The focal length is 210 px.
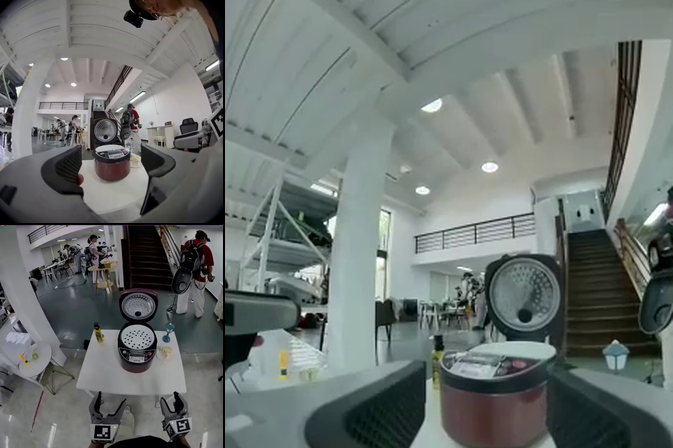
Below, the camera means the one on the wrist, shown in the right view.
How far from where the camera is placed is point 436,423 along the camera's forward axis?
0.406 metres

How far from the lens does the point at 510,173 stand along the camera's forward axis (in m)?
6.879

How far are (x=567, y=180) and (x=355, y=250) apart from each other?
6.414 m

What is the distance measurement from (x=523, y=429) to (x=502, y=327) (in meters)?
0.380

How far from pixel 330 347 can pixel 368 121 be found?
69.28 inches

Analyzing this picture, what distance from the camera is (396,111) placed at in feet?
5.998

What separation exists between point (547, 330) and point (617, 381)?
59.3cm

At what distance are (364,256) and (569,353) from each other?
99.73 inches

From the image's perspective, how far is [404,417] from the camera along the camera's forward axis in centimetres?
6.5

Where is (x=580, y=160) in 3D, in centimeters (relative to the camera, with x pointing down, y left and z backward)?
(-203.6, -385.1, -556.9)

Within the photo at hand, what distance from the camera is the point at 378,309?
2.982 m

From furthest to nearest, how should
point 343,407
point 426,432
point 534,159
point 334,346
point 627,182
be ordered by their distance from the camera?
point 534,159, point 627,182, point 334,346, point 426,432, point 343,407

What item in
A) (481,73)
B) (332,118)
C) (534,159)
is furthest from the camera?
(534,159)

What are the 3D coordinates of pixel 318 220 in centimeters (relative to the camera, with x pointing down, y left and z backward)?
(-4.5, 98.5, -152.9)

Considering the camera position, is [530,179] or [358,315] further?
[530,179]

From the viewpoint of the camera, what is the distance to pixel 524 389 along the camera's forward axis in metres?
0.260

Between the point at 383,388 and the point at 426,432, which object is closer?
the point at 383,388

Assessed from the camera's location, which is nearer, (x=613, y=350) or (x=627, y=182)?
(x=613, y=350)

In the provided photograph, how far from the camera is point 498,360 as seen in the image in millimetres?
322

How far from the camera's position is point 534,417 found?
0.248 metres

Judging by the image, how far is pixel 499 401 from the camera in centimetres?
25.7

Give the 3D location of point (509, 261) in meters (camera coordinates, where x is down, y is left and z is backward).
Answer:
(0.121, -0.194, -0.654)

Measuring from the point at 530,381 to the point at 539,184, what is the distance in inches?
270.68
